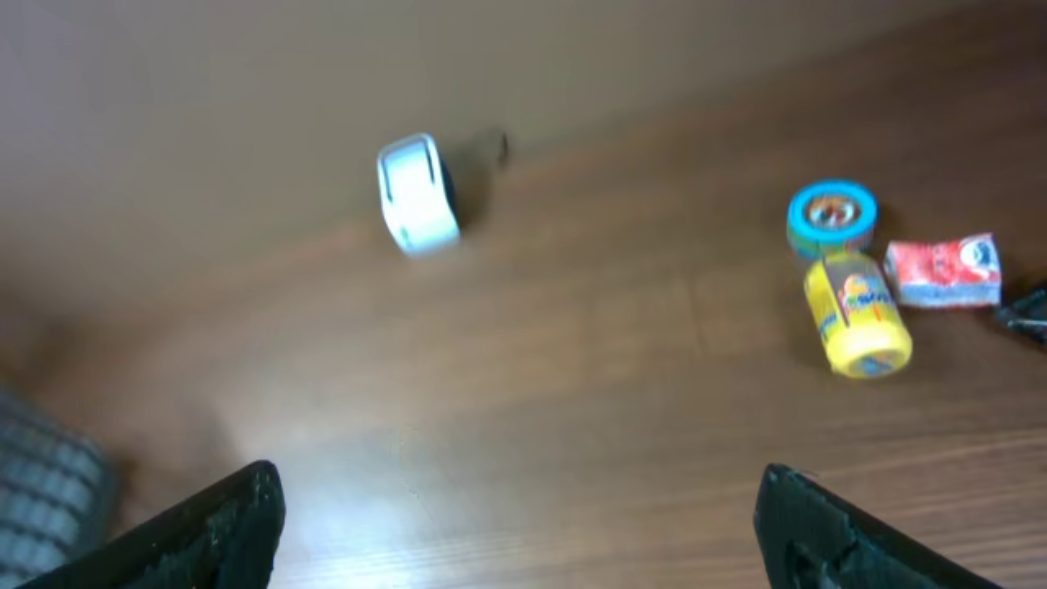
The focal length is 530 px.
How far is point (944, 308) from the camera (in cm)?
43.5
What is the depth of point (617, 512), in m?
0.430
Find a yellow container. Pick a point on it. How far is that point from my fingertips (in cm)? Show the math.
Where the fingertips would meet: pixel (517, 487), depth ≈ 9.5 cm
Yellow container: pixel (867, 341), depth ≈ 39.1 cm
Forward = object depth - fingertip depth = 39.1 - 9.5 = 29.6 cm
Right of the fingertips ≈ 26.0 cm
Down from the fingertips ≈ 0.1 cm
Distance = sqrt(forward^2 + right^2 + down^2) = sqrt(29.6^2 + 26.0^2 + 0.1^2) = 39.4 cm
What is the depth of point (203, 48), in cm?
64.5
